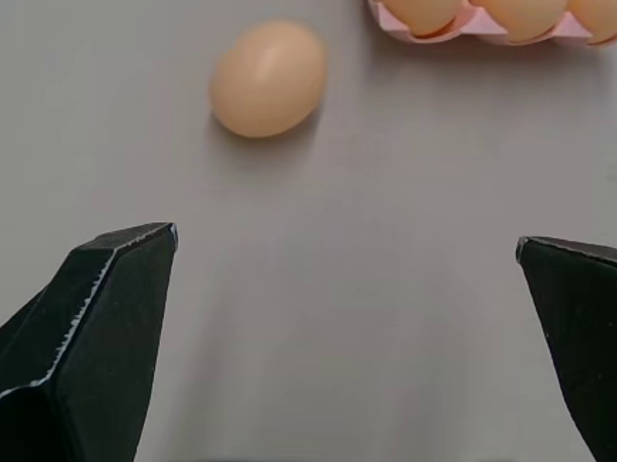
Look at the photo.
[request] How far is the point at 349,151 from where the picture was taken?
A: 961 mm
B: 222 mm
C: 462 mm
[reply] B
[request] does the point at 609,322 exceed 200 mm in distance from the camera
A: Yes
B: No
[reply] B
[request] what depth is the point at 110,261 at
A: 119 mm
B: 72 mm
C: 44 mm
[reply] B
[request] The point at 280,94 is less than 360 mm from camera, true?
A: No
B: Yes
[reply] B
[request] Could you work out the distance between the point at 592,355 and the point at 349,151?
A: 259 mm
B: 152 mm
[reply] B
[request] How far apart, point to point, are the point at 609,322 and the point at 280,94?
A: 66 mm
B: 143 mm
[reply] B
[request] Need depth of the point at 592,355 from the camera.
A: 336 mm
B: 80 mm
C: 164 mm
[reply] B
[request] Tell me the distance from the viewpoint to the point at 126,305.
A: 76 mm
B: 155 mm
C: 108 mm
D: 221 mm
[reply] A
